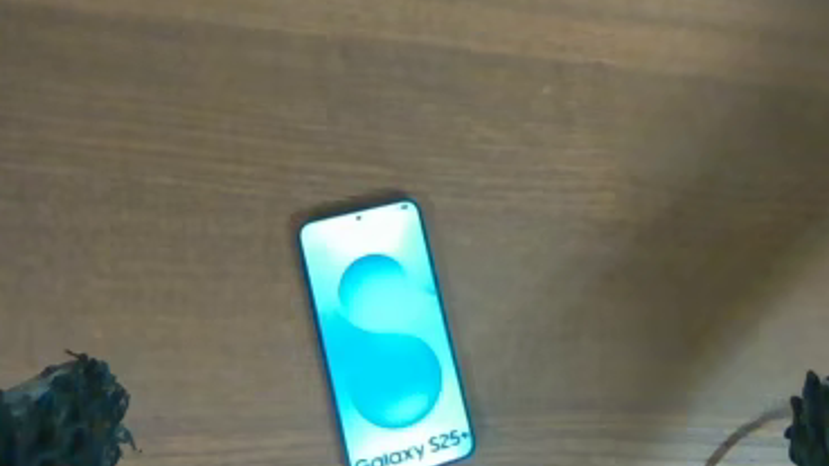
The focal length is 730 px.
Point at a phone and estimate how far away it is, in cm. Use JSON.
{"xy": [384, 329], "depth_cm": 43.6}
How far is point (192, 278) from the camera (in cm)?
42.5
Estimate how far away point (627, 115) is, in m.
0.51
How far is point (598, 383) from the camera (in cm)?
47.1
